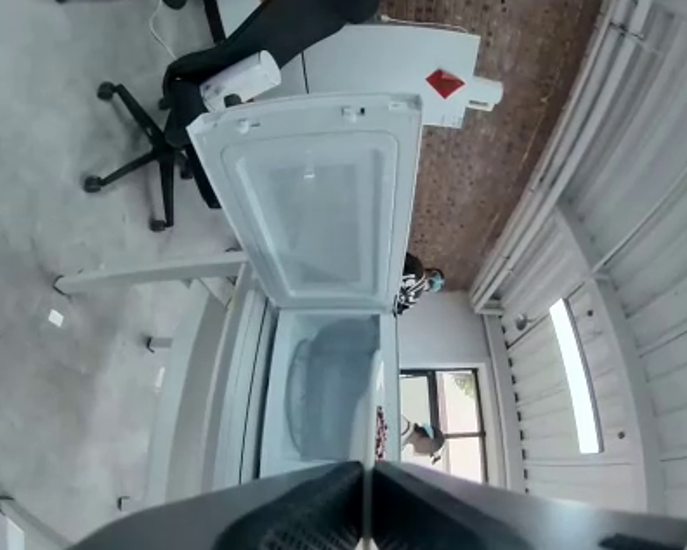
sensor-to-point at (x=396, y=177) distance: 10.9 inches
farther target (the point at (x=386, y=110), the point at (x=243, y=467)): the point at (x=243, y=467)
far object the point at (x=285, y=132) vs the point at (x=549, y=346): the point at (x=549, y=346)
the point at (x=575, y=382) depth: 47.6 inches
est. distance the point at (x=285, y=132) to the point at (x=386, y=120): 3.8 inches
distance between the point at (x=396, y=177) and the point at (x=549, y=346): 104.1 inches
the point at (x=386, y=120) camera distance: 9.3 inches
